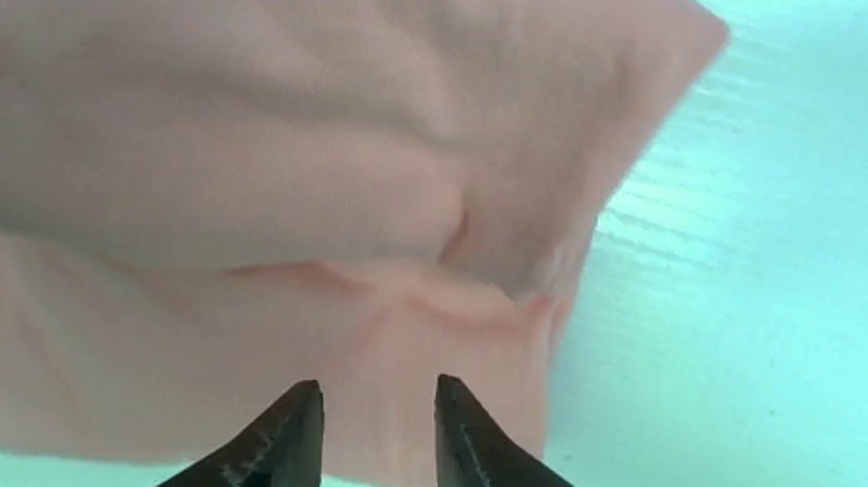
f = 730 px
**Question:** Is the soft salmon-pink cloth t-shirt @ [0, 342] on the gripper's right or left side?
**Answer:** The answer is left.

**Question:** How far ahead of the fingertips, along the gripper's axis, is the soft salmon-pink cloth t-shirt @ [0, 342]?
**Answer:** 0.051 m.

